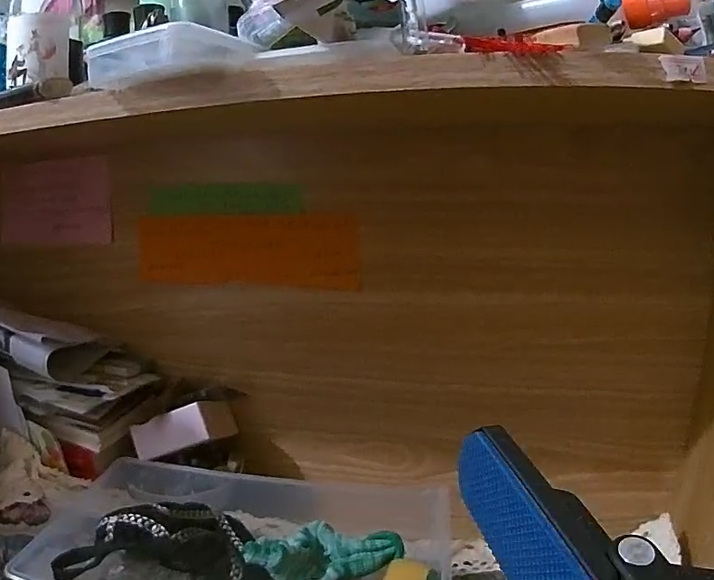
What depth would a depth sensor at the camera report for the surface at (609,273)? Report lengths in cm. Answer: 43.3 centimeters
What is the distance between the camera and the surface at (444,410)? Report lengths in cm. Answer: 47.9 centimeters
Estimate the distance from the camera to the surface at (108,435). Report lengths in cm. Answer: 43.2 centimeters
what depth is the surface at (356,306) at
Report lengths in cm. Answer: 47.5 centimeters
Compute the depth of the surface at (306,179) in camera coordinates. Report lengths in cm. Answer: 45.8 centimeters
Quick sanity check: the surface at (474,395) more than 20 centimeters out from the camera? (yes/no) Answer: Yes
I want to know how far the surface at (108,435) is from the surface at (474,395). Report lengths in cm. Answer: 31.7 centimeters
